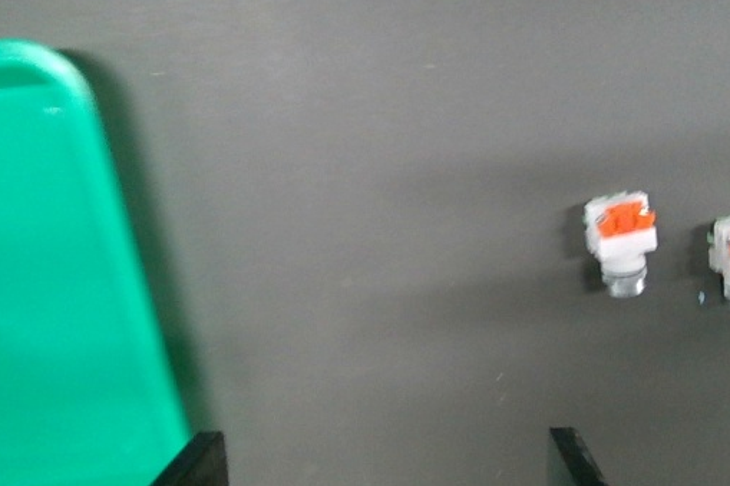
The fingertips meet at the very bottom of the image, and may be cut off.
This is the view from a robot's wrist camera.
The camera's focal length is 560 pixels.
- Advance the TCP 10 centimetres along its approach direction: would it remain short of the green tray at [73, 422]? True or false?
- true
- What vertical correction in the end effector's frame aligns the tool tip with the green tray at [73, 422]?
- down 8.3 centimetres
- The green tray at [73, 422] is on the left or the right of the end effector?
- left
